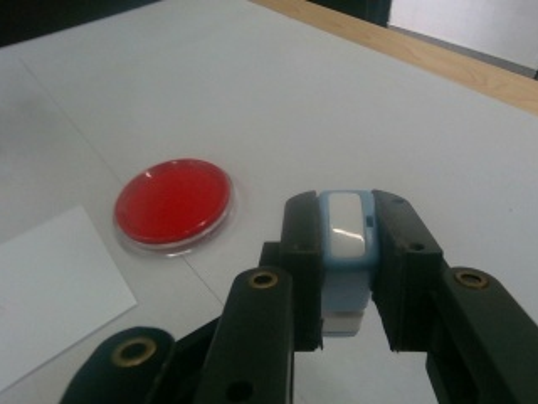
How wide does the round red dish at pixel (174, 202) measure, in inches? 3.0 in
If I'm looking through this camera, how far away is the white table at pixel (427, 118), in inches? 12.6 in
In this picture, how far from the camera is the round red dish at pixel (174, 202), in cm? 24.4 cm
